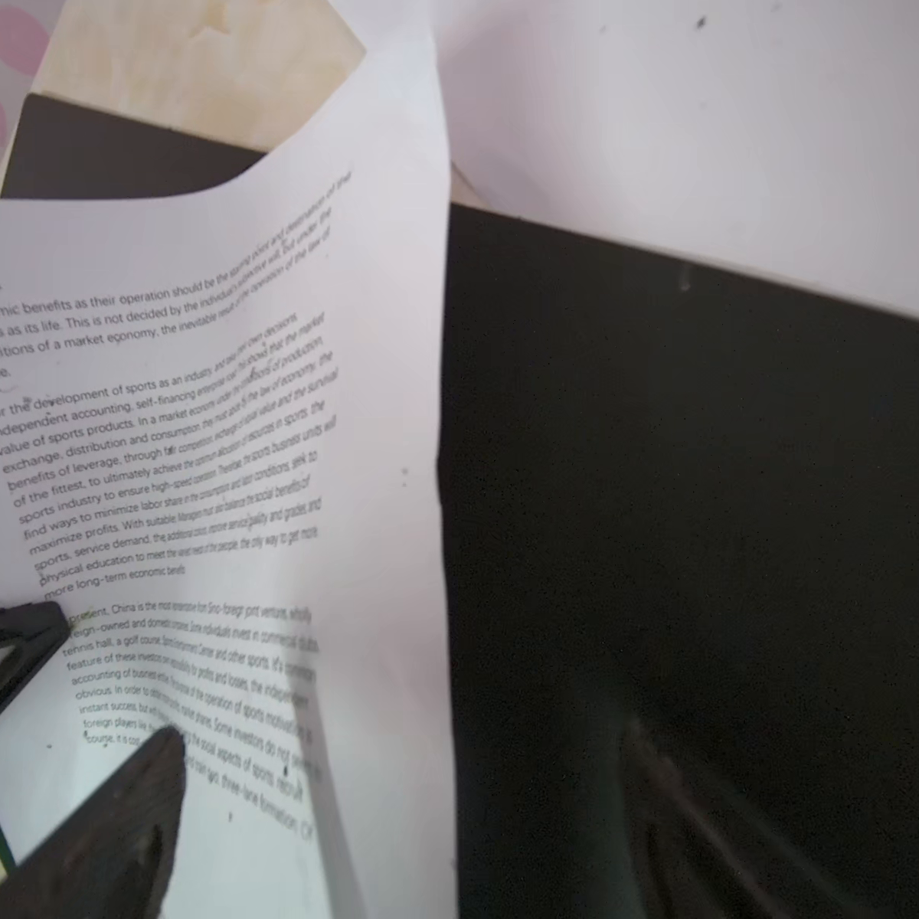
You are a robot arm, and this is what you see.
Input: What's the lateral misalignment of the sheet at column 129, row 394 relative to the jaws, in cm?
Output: Looks like 8.6 cm to the left.
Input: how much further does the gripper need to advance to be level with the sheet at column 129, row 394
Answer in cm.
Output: The sheet at column 129, row 394: 10.0 cm.
